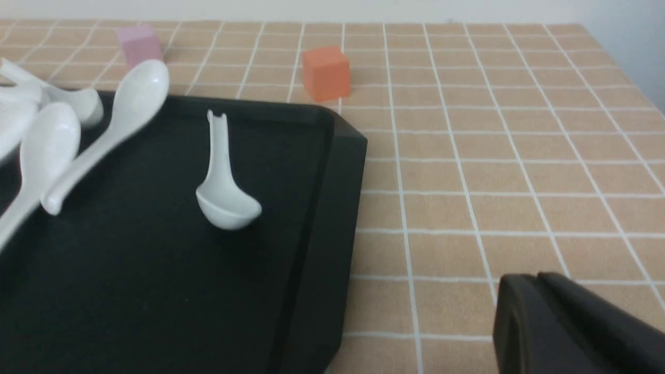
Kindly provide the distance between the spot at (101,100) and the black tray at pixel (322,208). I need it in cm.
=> 22.2 cm
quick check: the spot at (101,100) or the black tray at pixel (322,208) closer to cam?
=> The black tray at pixel (322,208)
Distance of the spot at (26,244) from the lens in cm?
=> 27.9 cm
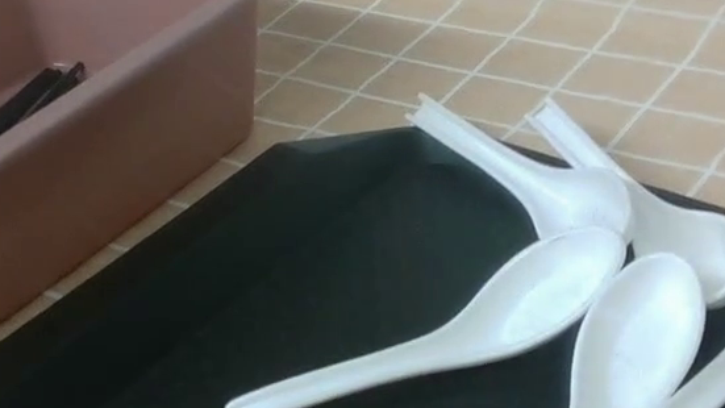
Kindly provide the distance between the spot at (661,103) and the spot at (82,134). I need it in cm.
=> 24.9 cm
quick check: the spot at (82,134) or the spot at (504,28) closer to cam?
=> The spot at (82,134)
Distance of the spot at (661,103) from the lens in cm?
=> 53.3 cm
